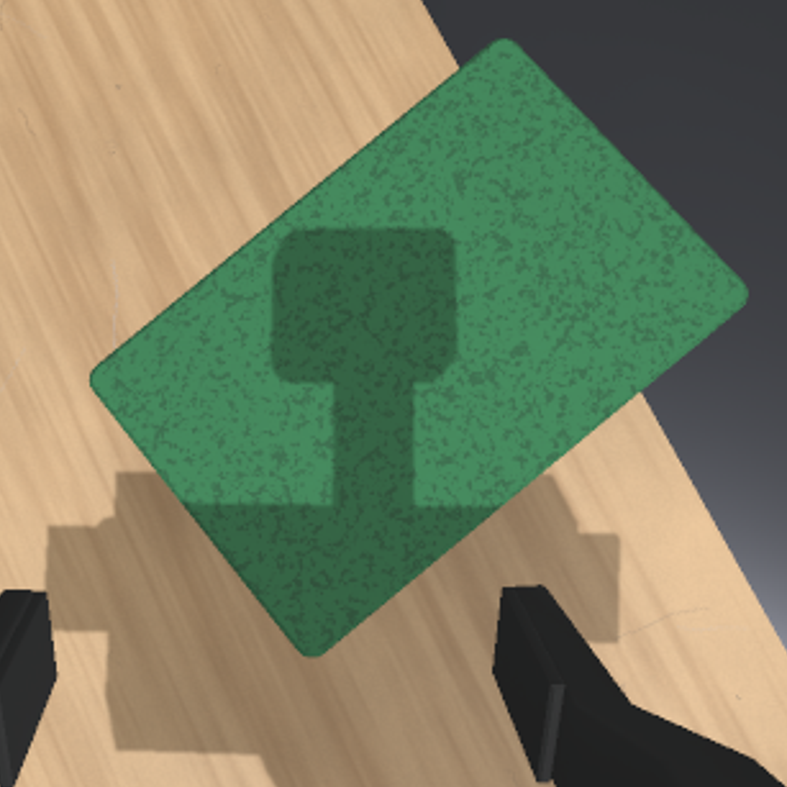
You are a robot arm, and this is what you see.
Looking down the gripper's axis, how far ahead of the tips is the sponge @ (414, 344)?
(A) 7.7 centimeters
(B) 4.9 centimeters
(B)
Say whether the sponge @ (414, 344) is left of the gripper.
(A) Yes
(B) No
(B)
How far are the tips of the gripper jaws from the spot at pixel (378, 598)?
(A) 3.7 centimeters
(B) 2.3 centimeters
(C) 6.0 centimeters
(A)
